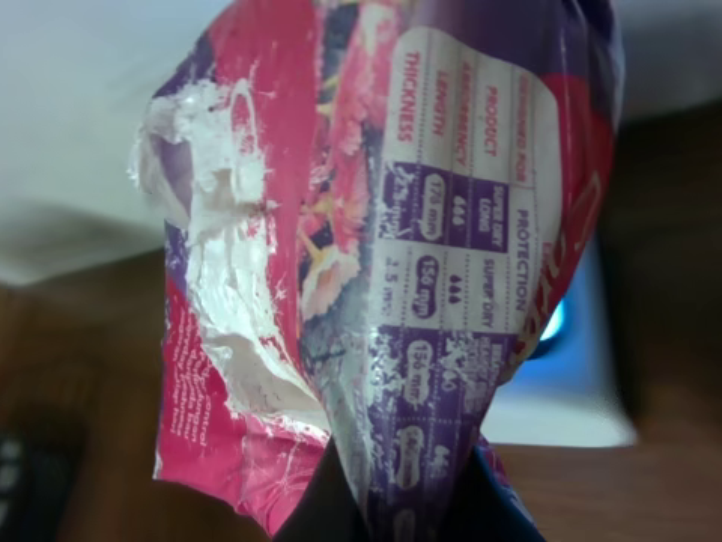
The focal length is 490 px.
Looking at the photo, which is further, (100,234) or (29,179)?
(100,234)

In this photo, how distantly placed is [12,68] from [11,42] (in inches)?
0.94

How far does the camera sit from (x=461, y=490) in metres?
0.063

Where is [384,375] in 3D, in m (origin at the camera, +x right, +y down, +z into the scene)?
(0.003, 0.013, 0.062)

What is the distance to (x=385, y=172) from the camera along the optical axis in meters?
0.064

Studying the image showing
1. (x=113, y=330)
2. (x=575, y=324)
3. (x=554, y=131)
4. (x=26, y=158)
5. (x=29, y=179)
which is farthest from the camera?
(x=113, y=330)

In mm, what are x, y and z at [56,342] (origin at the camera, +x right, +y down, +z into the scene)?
(-346, 81, 572)

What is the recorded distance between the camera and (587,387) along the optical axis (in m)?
0.154

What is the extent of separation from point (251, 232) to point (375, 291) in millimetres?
32

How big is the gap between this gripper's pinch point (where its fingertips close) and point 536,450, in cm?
14.6

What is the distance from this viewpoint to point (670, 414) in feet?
0.614

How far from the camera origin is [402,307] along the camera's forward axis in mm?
62

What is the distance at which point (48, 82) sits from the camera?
0.293m

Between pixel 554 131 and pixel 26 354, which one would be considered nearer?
pixel 554 131

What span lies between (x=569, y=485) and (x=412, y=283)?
182 millimetres

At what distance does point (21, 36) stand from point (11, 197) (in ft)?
0.799

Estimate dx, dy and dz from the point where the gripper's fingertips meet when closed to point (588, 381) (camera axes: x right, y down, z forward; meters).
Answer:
(0.069, 0.002, 0.060)

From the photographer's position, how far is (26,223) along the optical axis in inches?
20.12

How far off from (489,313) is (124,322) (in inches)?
19.60

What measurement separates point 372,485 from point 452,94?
0.052 meters

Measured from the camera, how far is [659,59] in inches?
8.20

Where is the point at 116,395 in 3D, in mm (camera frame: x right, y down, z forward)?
(-217, 111, 446)

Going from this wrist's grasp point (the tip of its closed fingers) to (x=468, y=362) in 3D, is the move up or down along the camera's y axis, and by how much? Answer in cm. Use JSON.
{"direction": "up", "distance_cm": 2.3}

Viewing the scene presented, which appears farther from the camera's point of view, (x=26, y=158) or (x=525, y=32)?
(x=26, y=158)

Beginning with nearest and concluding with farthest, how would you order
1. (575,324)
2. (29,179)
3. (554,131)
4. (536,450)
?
1. (554,131)
2. (575,324)
3. (536,450)
4. (29,179)

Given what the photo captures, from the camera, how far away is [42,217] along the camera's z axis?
0.490m

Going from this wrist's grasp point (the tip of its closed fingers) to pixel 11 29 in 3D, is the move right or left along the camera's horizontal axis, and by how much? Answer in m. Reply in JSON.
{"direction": "left", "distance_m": 0.186}
